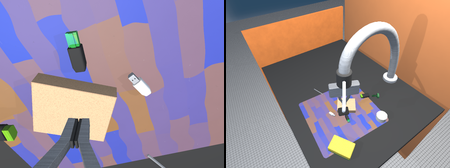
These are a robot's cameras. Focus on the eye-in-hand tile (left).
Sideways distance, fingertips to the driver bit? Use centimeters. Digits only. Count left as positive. -10.7
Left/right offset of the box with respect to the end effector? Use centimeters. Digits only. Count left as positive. 2.0
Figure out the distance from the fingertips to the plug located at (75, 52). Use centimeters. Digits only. 7.2
